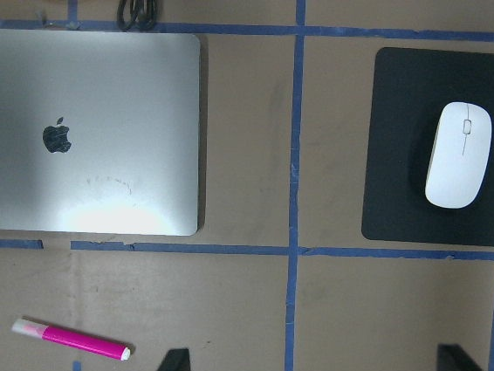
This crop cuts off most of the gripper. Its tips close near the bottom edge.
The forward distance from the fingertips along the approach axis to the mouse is 11 in.
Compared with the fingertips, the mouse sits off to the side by 7 in right.
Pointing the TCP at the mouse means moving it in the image up.
